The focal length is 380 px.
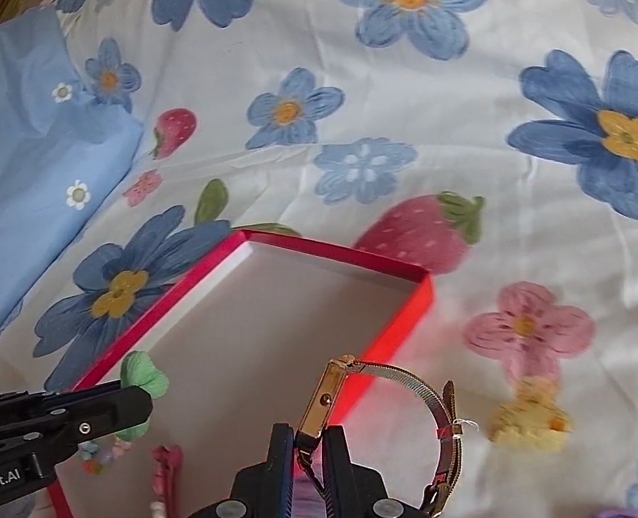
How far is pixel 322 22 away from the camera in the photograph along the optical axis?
431 millimetres

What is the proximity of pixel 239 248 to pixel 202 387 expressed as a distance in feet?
0.53

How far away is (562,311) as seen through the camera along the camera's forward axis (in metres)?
0.21

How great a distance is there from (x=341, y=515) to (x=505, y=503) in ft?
0.41

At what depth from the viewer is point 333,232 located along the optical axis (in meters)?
0.37

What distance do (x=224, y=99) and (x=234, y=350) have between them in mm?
433

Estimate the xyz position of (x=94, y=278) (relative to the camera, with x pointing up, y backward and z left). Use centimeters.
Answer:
(-1.4, -45.3, 29.9)

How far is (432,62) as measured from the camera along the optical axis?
1.358ft

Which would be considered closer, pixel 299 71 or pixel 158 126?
pixel 299 71

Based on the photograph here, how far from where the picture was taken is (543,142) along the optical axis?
34.7cm

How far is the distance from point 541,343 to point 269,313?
202 millimetres

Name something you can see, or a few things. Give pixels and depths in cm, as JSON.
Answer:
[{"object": "pink clip", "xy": [165, 469], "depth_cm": 19.9}, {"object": "gold watch", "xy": [327, 400], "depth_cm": 12.0}]

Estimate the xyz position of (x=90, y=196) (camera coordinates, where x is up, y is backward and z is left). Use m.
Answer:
(0.127, -0.582, 0.393)

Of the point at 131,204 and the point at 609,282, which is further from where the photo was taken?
the point at 131,204

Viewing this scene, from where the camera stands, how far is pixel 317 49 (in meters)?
0.46

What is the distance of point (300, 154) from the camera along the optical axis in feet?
1.47

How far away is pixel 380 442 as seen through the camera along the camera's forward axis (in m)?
0.19

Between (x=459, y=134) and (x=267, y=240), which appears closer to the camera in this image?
(x=267, y=240)
